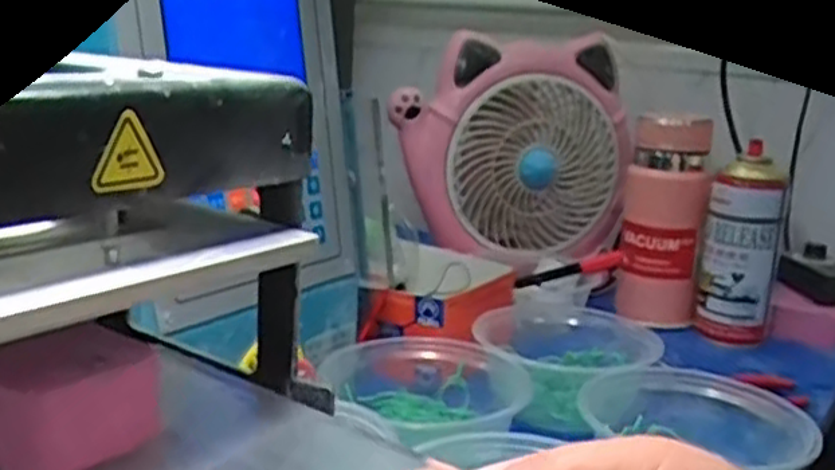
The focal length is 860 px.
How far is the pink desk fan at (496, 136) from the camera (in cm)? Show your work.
Endpoints: (402, 150), (632, 150)
True span ≈ 23.6 cm
Span in pixels = 632 − 402 = 230 px
Depth = focal length × true span / span in pixels = 860 × 23.6 / 230 = 88.2 cm
